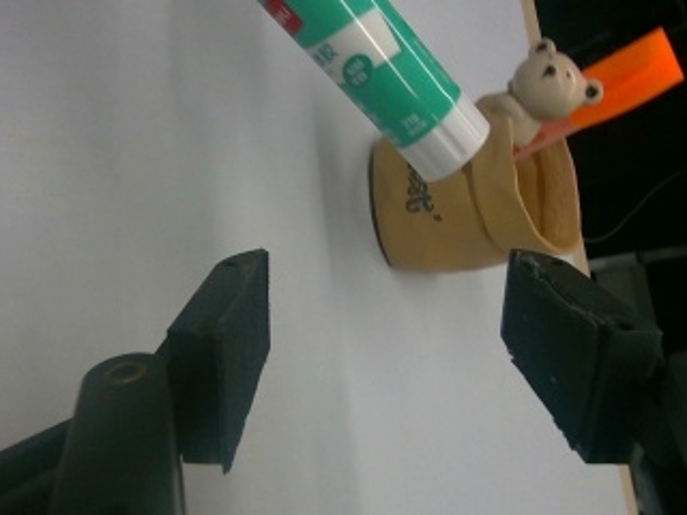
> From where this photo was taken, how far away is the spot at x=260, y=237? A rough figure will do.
187 mm
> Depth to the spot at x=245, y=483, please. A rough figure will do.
162 mm
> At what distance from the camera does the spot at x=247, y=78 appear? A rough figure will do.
199 mm
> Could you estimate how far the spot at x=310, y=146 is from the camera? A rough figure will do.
215 mm
